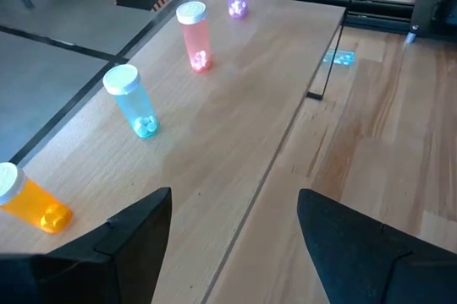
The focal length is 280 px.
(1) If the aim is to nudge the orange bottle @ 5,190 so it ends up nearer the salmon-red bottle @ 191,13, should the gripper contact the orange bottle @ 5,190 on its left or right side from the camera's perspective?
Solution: Left
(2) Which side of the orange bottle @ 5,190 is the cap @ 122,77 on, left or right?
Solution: Right
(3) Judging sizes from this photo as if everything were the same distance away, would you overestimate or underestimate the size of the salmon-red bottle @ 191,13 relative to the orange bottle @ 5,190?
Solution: Underestimate
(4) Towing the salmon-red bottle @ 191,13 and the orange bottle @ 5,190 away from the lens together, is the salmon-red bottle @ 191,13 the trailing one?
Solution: No
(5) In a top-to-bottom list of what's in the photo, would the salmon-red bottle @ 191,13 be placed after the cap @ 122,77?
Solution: No
